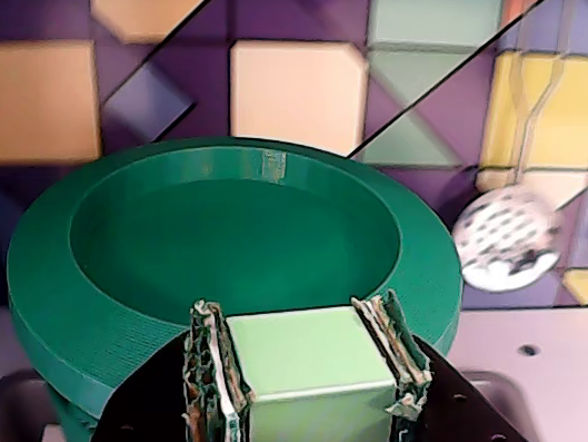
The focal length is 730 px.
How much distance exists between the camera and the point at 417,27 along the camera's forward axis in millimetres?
335

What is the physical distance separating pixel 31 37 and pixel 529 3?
0.230m

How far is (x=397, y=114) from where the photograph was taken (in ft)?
1.169

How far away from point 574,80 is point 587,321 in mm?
151

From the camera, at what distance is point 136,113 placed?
1.125ft

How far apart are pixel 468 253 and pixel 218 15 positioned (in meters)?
0.170

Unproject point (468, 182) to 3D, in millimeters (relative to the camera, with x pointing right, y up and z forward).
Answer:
(91, 20, 379)

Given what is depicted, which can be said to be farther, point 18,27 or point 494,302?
point 494,302

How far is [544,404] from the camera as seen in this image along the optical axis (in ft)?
1.177

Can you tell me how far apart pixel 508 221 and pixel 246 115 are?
5.56 inches

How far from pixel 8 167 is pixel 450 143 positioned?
0.220 metres

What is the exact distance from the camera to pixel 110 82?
334 millimetres

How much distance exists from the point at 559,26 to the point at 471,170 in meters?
0.084

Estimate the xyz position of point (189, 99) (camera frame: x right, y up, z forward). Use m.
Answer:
(-0.049, 0.057, 0.342)

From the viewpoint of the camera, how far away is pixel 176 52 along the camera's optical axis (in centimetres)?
33.0

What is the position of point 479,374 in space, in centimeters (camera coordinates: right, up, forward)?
(9.4, -7.8, 36.6)

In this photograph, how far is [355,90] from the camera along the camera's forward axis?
0.348 metres

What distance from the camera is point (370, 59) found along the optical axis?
1.117 ft

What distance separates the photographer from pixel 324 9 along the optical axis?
1.069 ft
